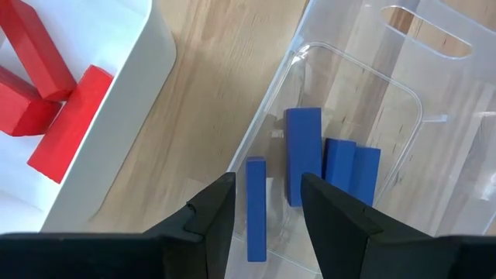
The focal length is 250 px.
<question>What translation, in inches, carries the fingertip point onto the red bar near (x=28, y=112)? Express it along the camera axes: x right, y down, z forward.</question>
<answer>-6.6, -1.6, 2.7</answer>
